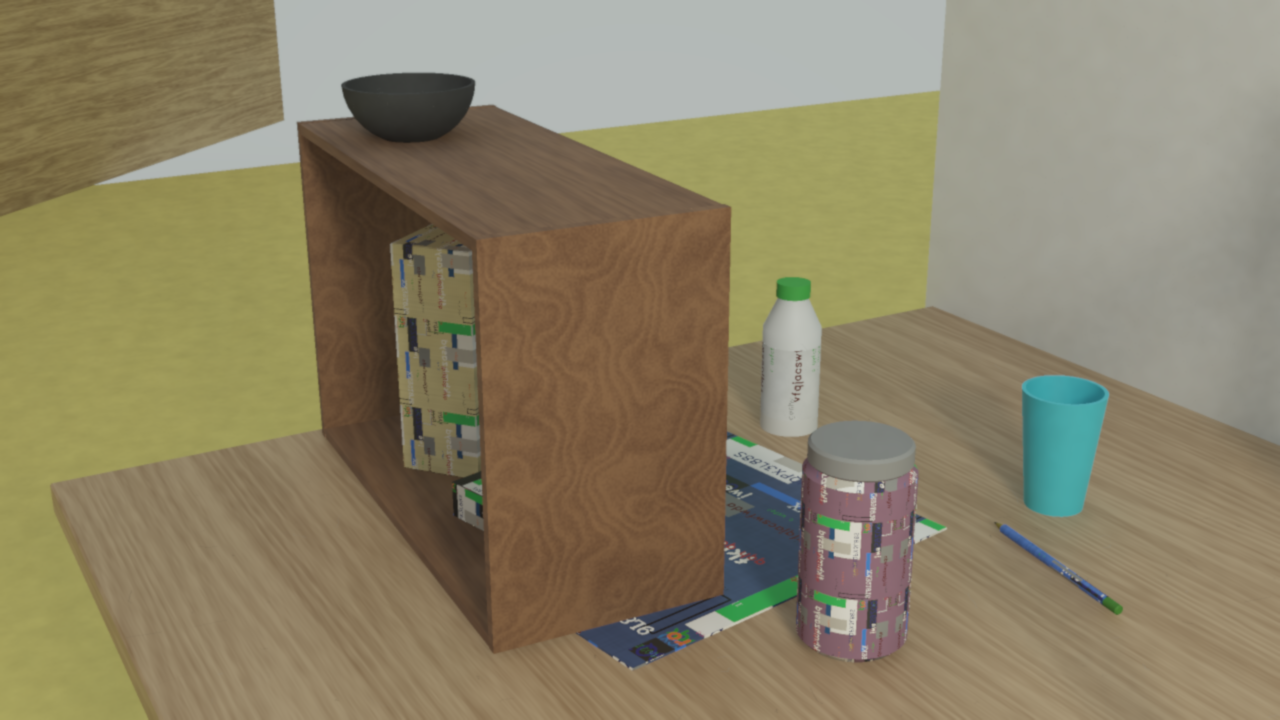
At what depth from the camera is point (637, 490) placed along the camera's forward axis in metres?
0.961

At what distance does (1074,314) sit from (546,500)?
28.77 inches

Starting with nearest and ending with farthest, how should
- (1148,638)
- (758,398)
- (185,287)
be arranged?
(1148,638), (758,398), (185,287)

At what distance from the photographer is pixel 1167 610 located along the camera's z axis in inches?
39.53

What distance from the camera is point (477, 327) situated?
876 millimetres

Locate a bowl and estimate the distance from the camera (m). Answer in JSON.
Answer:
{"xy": [410, 109], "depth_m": 1.084}

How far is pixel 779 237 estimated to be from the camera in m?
4.448

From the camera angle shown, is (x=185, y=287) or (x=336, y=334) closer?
(x=336, y=334)

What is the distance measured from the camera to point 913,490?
0.912 m

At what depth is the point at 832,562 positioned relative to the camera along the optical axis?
3.008 feet

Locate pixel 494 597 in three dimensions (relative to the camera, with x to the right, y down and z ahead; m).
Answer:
(-0.093, 0.152, 0.936)

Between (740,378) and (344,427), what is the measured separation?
387 millimetres

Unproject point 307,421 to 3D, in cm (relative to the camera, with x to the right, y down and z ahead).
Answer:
(-70.0, 13.0, 307.8)

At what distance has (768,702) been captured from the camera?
899mm

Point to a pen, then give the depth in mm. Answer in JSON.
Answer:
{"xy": [1061, 569], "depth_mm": 1047}

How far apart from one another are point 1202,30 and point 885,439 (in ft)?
1.914

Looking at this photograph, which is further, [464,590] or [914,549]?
[914,549]

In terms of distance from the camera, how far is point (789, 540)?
109.9cm

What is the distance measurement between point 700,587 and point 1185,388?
0.587m
